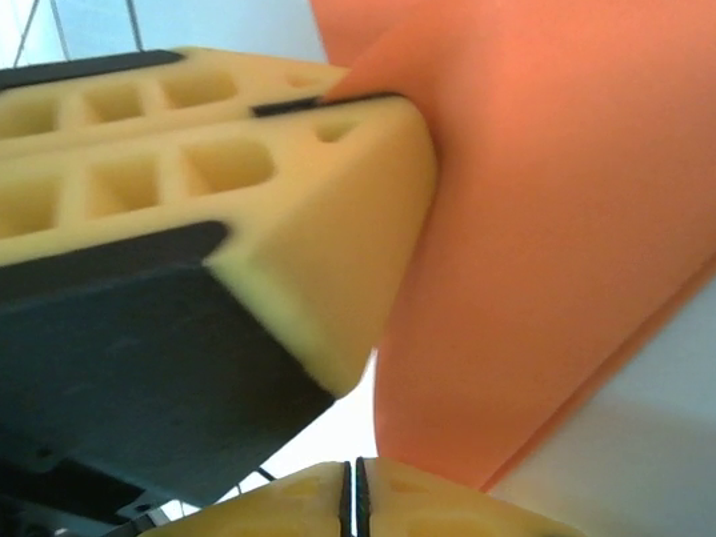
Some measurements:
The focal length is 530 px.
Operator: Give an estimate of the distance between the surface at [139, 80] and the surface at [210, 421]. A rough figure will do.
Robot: 5 centimeters.
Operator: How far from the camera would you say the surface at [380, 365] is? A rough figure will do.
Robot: 10 centimeters.
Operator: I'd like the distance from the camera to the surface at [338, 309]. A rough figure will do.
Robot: 6 centimeters.
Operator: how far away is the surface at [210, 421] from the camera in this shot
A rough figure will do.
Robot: 7 centimeters.
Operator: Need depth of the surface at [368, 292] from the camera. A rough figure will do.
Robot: 7 centimeters.
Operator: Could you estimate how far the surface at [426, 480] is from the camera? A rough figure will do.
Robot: 8 centimeters.
